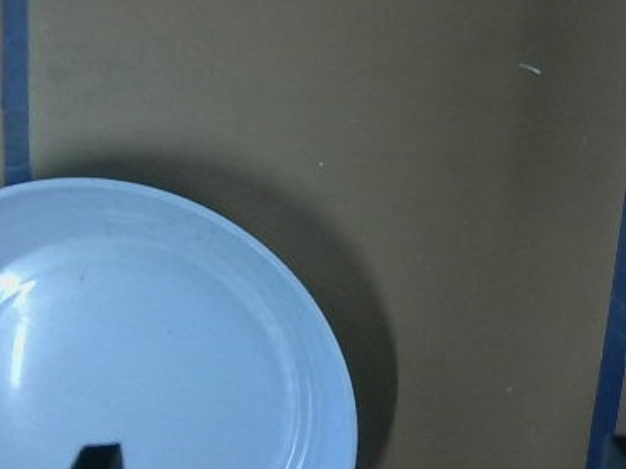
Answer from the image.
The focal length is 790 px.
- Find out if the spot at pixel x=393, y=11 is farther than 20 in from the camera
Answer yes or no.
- no
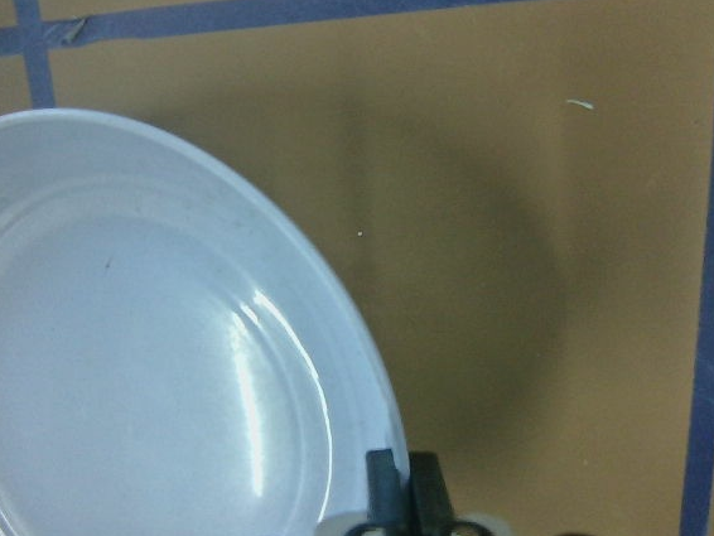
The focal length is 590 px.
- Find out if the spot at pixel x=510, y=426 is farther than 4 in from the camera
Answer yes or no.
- yes
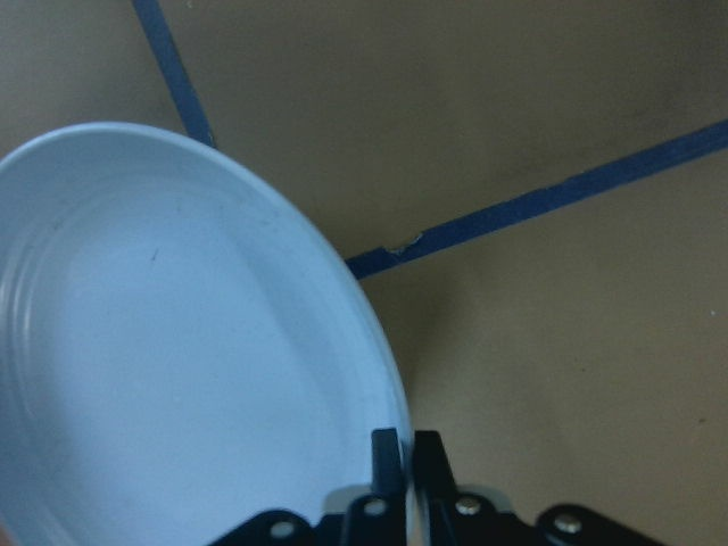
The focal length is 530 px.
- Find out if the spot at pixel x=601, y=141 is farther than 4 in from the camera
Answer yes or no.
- yes
